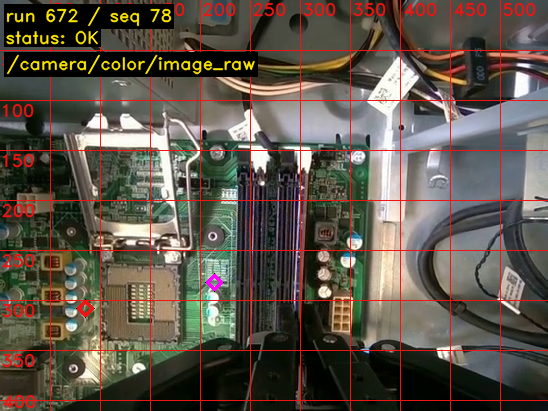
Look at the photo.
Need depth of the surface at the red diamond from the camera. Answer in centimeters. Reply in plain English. 18.0 centimetres from the camera.
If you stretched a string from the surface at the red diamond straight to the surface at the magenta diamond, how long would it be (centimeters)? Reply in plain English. That's roughly 7.1 centimetres.
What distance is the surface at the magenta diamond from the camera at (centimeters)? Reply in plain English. I'd say 18.0 centimetres.
